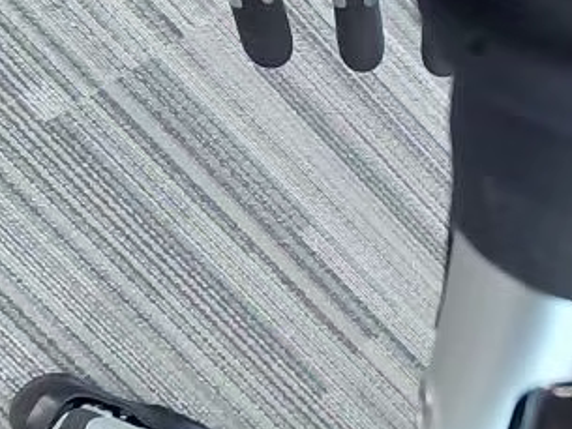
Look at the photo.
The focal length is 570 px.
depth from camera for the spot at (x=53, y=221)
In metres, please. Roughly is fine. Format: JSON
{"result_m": 0.59}
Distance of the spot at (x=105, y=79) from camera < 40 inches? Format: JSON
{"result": true}
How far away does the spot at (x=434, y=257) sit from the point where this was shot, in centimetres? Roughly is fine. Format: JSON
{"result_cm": 65}
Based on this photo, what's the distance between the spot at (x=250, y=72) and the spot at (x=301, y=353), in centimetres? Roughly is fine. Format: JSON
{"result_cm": 31}
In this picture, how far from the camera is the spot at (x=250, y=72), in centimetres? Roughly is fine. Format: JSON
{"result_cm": 66}
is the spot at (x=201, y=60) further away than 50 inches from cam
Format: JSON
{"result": false}
